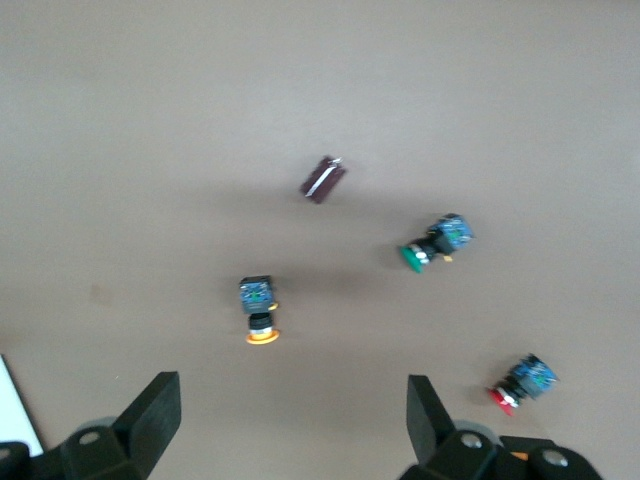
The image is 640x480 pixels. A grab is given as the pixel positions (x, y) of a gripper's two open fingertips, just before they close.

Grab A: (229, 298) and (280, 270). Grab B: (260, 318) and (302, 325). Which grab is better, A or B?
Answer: A

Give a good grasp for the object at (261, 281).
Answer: [[235, 292], [282, 290]]

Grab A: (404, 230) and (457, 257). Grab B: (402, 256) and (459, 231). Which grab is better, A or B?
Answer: A

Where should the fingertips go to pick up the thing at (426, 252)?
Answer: [[421, 223], [445, 259]]

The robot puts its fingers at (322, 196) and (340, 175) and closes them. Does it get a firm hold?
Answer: No

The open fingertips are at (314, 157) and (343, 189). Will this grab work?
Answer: Yes

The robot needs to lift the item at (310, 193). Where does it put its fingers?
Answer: [[306, 164], [340, 195]]

